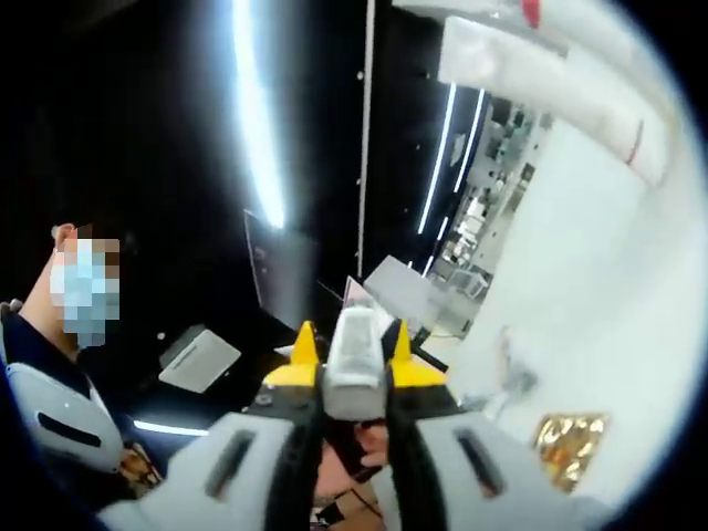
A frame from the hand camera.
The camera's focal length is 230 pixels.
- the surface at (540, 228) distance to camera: 355 millimetres.
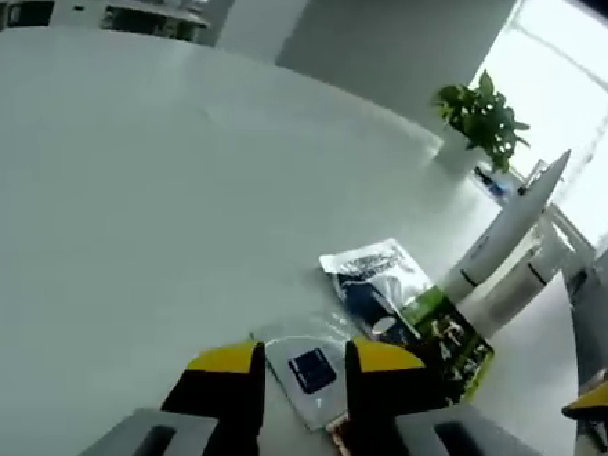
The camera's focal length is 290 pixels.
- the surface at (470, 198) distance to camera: 703 millimetres.
